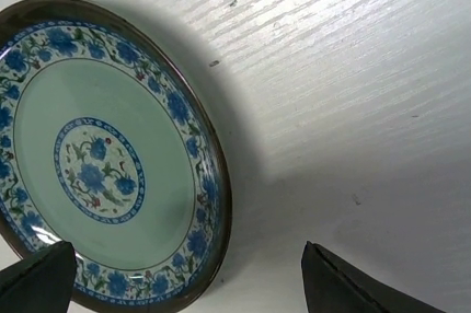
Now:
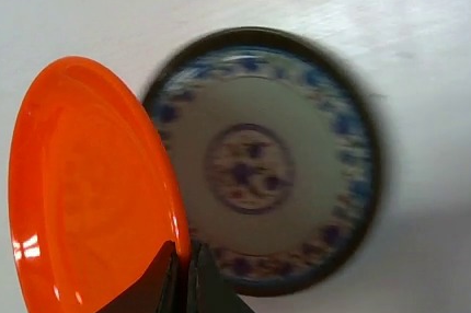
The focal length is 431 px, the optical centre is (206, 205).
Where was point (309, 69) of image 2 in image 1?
[124, 41]
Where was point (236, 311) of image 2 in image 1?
on the gripper
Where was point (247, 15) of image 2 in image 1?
out of view
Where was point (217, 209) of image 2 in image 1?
[80, 220]
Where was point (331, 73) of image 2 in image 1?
[147, 43]
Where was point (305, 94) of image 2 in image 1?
[131, 73]
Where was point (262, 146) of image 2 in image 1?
[105, 142]
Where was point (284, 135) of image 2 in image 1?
[124, 126]
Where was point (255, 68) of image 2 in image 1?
[71, 47]
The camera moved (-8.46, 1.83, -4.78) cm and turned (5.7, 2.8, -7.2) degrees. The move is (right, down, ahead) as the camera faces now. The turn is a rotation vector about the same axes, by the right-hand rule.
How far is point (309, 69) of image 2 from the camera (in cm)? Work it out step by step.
Match in image 1: (124, 41)
Lens distortion: small
With the camera's turn undone = (124, 41) rotated by (-5.7, -2.8, 7.2) degrees = (123, 77)
Disparity in x = 123 − 309 = -186 px
Pixels from centre = 123 − 206 = -83 px
Depth = (focal length × move right − pixels from centre × move ahead) / disparity = (431 × (-8.46) − (-83) × (-4.78)) / (-186) = (-3646.26 − 396.74) / (-186) = -4043 / (-186) = 21.7 cm
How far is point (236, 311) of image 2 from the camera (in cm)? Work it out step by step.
Match in image 1: it moves with the camera, so can't triangulate
Estimated depth ≈ 8.7 cm
